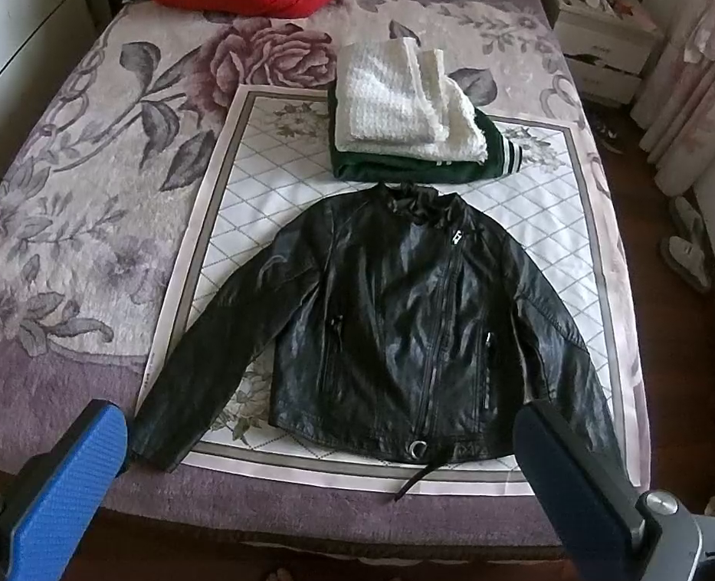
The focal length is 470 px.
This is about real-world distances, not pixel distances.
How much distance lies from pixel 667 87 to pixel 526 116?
1.001m

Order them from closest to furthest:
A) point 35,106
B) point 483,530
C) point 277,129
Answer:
point 483,530 → point 277,129 → point 35,106

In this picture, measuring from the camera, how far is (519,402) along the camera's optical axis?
0.756 meters

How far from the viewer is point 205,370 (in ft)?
2.470

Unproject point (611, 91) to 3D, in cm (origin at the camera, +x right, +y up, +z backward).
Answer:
(115.8, 86.2, -175.2)

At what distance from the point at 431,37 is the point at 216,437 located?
1216mm

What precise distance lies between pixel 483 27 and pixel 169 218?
1.121 meters

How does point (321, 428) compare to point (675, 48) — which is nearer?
point (321, 428)

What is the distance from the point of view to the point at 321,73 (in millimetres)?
1145

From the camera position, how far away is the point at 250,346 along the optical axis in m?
0.770

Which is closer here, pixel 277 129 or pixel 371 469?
pixel 371 469

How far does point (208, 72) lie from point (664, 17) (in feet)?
6.533

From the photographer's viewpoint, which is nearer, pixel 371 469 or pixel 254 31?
pixel 371 469

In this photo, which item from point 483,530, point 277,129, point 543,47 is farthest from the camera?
point 543,47

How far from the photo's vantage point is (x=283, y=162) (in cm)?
99.0

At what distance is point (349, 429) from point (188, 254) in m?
0.451

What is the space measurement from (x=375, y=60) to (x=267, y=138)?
0.991 ft

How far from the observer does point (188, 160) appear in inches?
38.56

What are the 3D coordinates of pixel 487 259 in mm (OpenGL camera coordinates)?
(250, 58, -882)

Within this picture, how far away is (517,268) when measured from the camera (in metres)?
0.862

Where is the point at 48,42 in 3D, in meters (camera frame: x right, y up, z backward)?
(-1.354, 1.093, -1.538)

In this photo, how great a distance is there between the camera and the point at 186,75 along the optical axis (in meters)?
1.123

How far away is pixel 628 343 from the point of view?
2.706 ft
